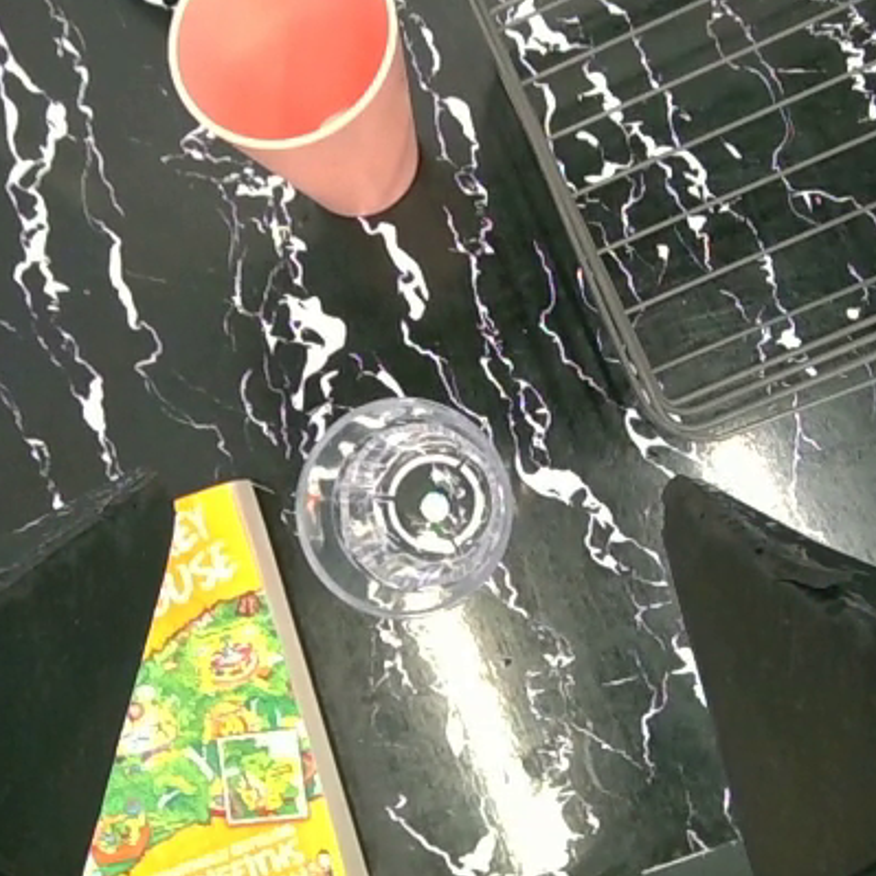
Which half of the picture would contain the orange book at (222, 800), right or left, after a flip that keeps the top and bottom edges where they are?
right
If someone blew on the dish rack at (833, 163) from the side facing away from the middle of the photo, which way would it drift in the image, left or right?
left
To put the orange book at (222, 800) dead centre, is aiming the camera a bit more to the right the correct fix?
no
